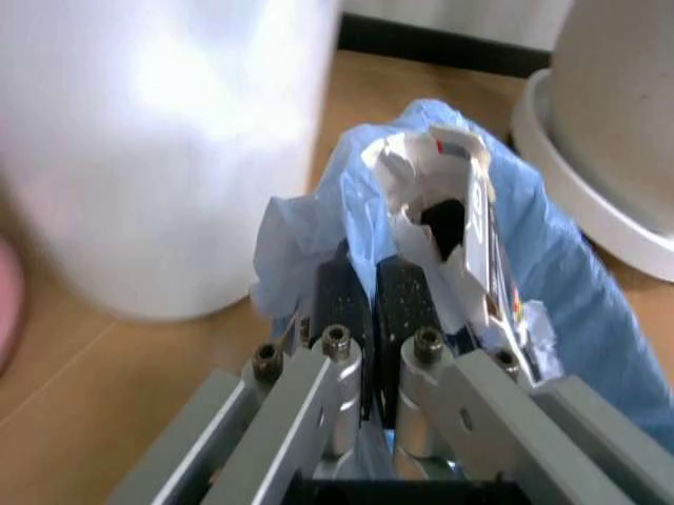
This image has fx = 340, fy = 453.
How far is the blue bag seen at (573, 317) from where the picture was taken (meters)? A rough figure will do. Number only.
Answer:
0.22
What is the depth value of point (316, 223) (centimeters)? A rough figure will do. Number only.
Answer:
13
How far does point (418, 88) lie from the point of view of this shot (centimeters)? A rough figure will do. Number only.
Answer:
75
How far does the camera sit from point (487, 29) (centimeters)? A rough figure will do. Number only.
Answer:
81
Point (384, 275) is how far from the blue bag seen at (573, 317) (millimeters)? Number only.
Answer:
175
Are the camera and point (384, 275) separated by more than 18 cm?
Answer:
No
